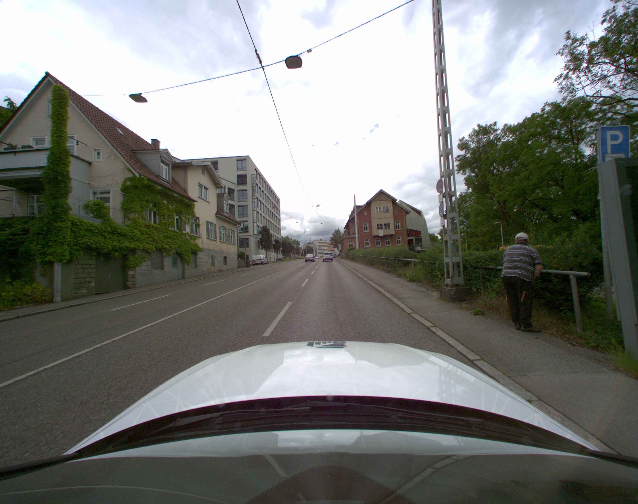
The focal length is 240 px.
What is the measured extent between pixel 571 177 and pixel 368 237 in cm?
3212

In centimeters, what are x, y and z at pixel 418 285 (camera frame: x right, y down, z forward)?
(371, 133, 930)

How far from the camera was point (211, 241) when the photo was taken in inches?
963

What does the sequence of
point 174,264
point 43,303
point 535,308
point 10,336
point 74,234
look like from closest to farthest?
point 535,308
point 10,336
point 43,303
point 74,234
point 174,264

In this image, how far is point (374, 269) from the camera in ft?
57.7

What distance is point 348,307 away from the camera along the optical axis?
259 inches

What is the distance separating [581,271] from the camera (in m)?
4.05

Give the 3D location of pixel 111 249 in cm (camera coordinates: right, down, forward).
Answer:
(-1143, -8, 1287)

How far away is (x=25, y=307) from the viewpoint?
9057mm

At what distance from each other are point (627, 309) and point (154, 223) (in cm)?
2093

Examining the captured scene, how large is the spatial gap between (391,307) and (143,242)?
16.1m

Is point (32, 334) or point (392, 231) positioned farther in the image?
point (392, 231)

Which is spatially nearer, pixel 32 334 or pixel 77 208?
pixel 32 334

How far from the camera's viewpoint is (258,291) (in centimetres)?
987

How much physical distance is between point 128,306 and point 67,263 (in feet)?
18.0

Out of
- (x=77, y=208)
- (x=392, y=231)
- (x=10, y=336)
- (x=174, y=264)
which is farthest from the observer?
(x=392, y=231)

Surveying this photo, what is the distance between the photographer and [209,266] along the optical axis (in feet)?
78.3

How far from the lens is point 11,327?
6.58 m

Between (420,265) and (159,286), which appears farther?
(159,286)

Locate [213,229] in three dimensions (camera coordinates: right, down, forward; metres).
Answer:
(-11.57, -2.20, 25.07)

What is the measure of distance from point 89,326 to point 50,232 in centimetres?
745

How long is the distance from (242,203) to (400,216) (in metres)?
33.9

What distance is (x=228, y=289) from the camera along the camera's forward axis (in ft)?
36.7
